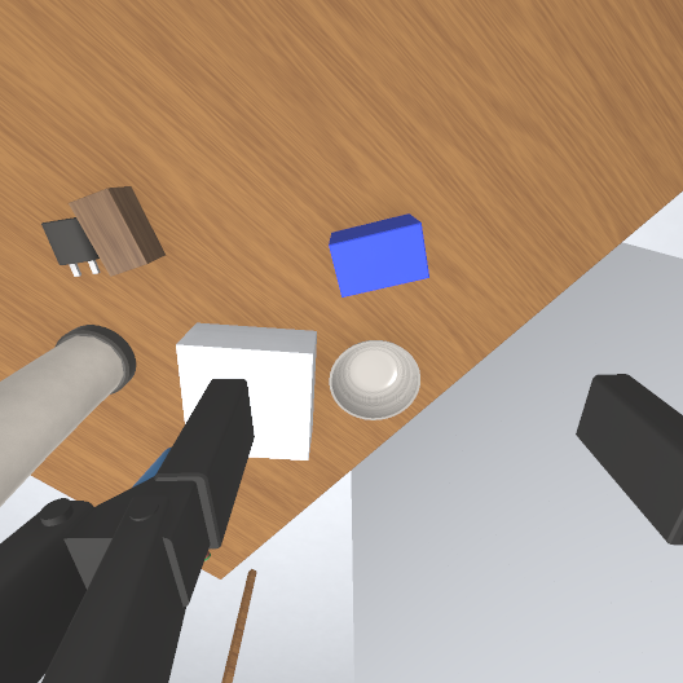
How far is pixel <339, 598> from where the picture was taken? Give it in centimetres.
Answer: Around 213.3 centimeters.
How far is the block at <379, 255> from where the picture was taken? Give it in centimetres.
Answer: Around 35.6 centimeters.
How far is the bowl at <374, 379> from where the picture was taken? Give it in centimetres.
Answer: Around 49.3 centimeters.
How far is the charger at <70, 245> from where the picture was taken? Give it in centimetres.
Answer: Around 40.7 centimeters.
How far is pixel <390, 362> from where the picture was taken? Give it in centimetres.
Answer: Around 48.3 centimeters.
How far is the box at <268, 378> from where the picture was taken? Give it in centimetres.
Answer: Around 42.5 centimeters.
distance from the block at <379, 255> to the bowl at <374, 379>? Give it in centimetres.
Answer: Around 18.7 centimeters.
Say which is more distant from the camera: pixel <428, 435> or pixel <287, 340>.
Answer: Pixel <428, 435>.
